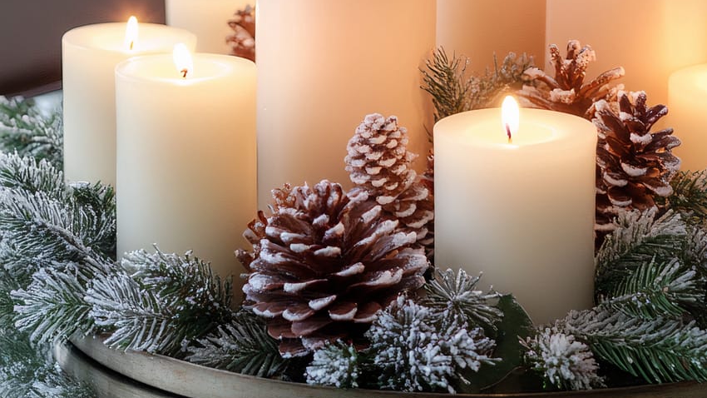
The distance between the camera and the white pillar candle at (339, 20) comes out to 100.3 cm.
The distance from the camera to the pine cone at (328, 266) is 95.2 cm.
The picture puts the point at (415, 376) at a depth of 93.9 cm.
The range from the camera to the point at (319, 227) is 95.2 cm.
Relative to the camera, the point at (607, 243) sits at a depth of 99.9 cm.
